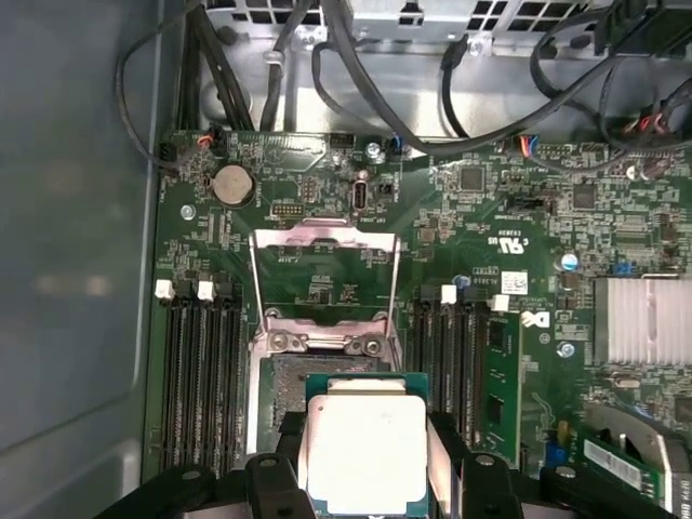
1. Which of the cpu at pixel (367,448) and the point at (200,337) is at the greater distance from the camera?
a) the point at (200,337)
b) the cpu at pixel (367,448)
a
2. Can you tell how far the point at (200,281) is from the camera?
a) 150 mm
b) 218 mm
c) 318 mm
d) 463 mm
b
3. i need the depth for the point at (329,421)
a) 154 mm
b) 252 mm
a
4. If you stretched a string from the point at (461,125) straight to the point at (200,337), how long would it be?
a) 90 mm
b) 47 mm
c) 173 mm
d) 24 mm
c
